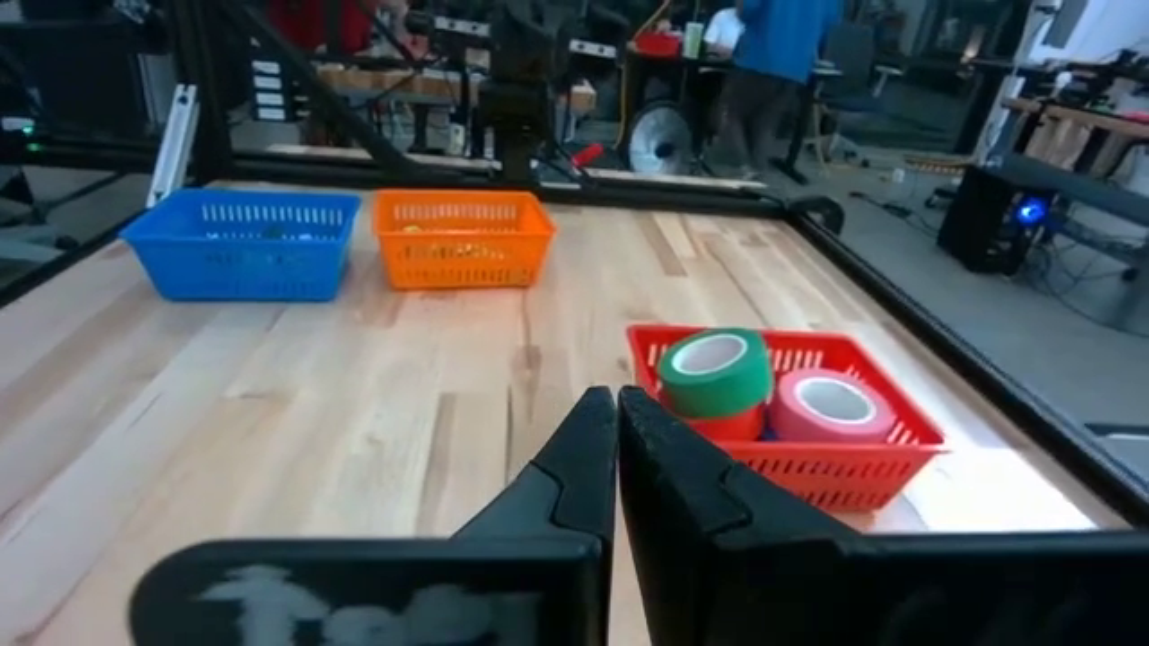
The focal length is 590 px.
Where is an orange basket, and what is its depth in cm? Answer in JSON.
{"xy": [464, 239], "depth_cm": 47.7}
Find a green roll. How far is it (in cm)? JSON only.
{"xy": [715, 375], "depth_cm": 30.9}
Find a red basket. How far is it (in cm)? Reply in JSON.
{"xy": [844, 476], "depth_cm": 29.8}
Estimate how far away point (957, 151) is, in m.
4.533
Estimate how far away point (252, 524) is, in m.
0.275
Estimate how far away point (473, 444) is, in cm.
34.0
